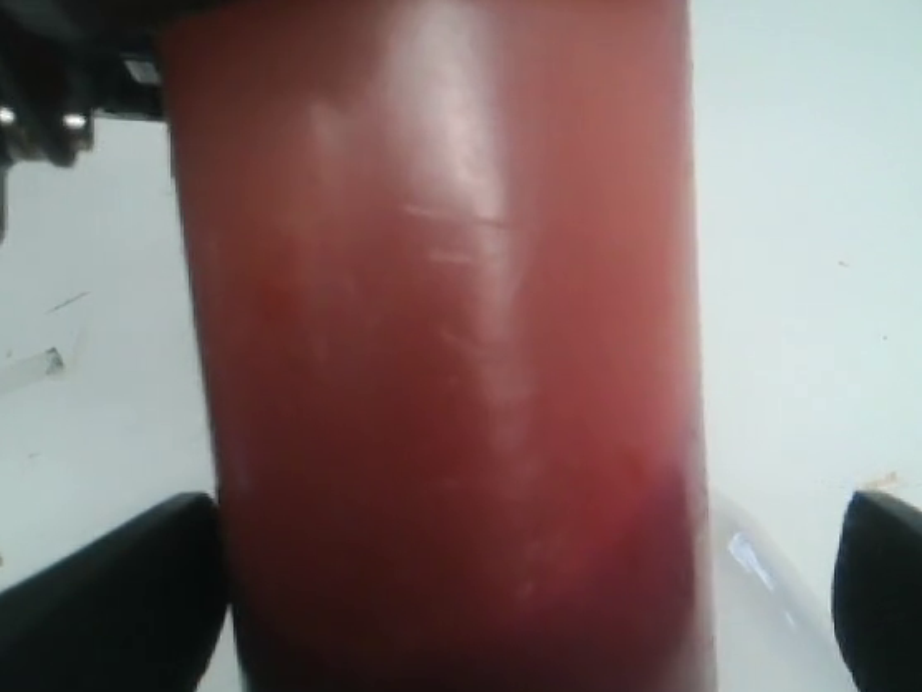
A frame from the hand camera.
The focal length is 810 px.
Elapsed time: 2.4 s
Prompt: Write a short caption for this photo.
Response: A close-up of a glossy red object in front of a pale, marked surface, with dark gripper fingers at the edges.

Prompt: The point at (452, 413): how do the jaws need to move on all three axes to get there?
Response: Left by 1 centimetre, up by 4 centimetres and back by 2 centimetres

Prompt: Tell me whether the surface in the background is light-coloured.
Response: Yes, the background surface is a pale white.

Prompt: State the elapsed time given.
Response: 2.4 s

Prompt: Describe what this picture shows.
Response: A large, shiny red object fills the middle of the view above a whitish surface with small marks, with dark blurry shapes at the lower corners, dark hardware at the upper left and something clear or pale at the lower right.

